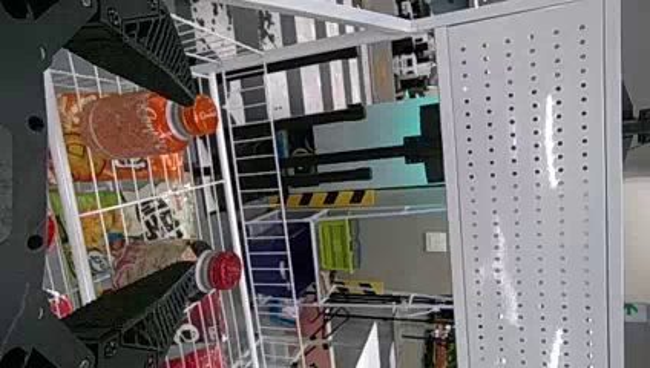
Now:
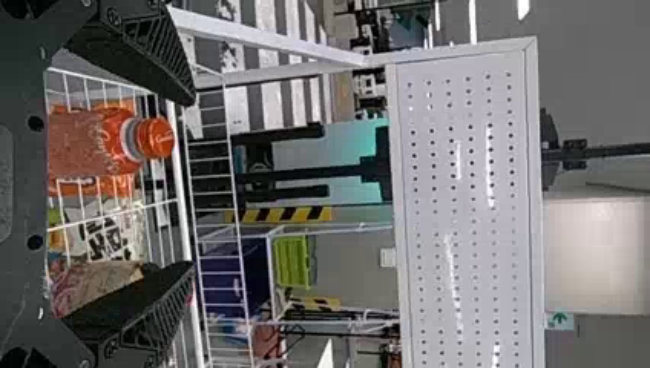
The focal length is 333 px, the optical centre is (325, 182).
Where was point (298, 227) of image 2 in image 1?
[341, 211]
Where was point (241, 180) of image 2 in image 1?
[284, 165]
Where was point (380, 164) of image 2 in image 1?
[426, 144]
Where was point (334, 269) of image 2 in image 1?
[379, 252]
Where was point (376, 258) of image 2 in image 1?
[421, 242]
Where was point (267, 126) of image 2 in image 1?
[307, 111]
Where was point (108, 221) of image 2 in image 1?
[160, 203]
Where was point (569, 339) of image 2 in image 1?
[640, 332]
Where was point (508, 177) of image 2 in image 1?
[580, 146]
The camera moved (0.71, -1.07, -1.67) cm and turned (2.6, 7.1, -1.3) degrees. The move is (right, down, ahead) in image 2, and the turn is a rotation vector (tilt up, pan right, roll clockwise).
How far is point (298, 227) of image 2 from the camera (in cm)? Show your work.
Same point in image 1: (341, 211)
Lens distortion: small
Corrected for the turn = (341, 211) rotated by (-2.6, -7.1, 1.3) degrees = (299, 226)
Disparity in x = 299 − 298 = 1 px, too small to triangulate
Estimated depth ≈ 219.4 cm
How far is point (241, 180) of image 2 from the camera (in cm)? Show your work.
Same point in image 1: (284, 165)
Lens distortion: small
Corrected for the turn = (284, 165) rotated by (-2.6, -7.1, 1.3) degrees = (242, 179)
Disparity in x = 242 − 241 = 1 px, too small to triangulate
Estimated depth ≈ 152.0 cm
